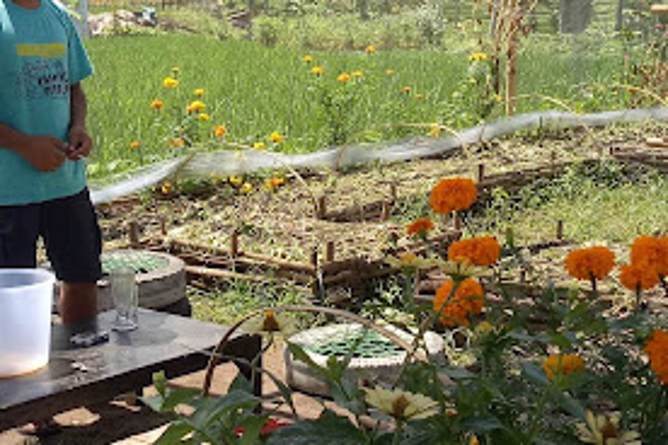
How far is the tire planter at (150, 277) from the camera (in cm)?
380.3
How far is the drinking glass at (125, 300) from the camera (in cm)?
281.8
